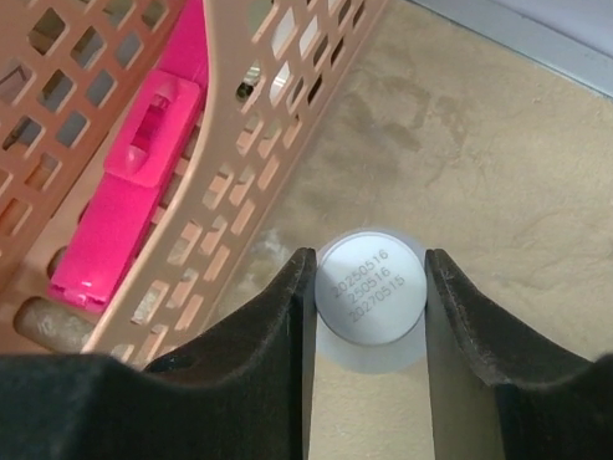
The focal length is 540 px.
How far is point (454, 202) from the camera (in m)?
0.242
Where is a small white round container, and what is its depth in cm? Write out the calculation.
Location: (369, 285)
Edges: (370, 229), (370, 373)
Size in pixels = 373 - 229 = 144 px
Actual size: about 3.6 cm
Depth = focal length * actual size / size in pixels = 540 * 3.6 / 144 = 13.5 cm
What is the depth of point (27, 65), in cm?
17.7
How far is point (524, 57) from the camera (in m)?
0.264
